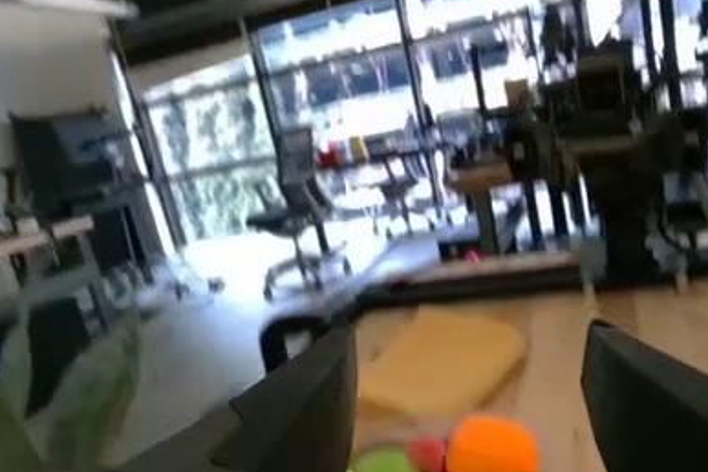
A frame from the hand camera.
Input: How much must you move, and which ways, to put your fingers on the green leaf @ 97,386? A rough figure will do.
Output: 0.15 meters left; 0.09 meters down; 0.12 meters forward
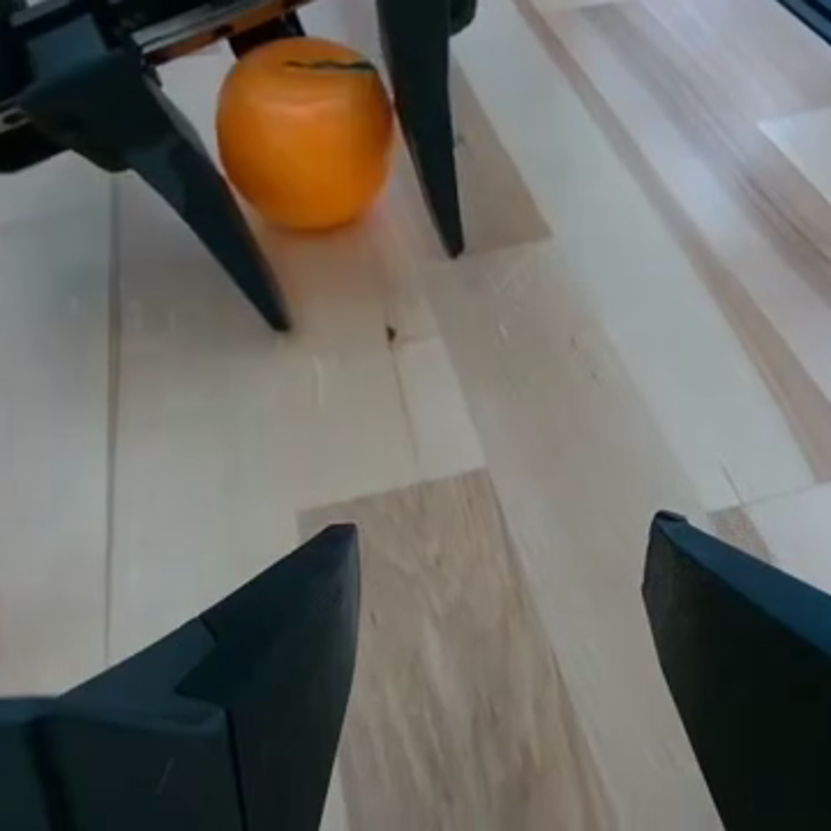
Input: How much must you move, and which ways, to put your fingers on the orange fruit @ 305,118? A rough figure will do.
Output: 0.04 meters left; 0.06 meters up; 0.12 meters forward
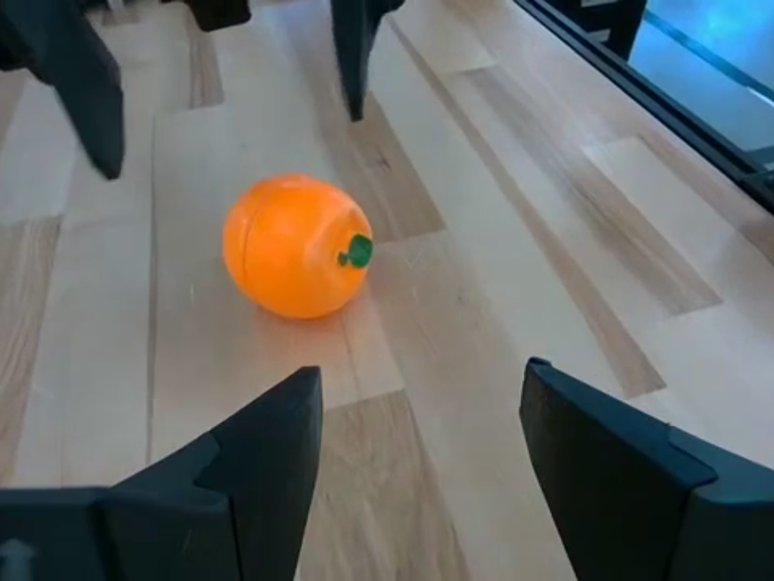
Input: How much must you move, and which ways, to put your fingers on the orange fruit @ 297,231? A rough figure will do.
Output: 0.04 meters left; 0.01 meters up; 0.08 meters forward
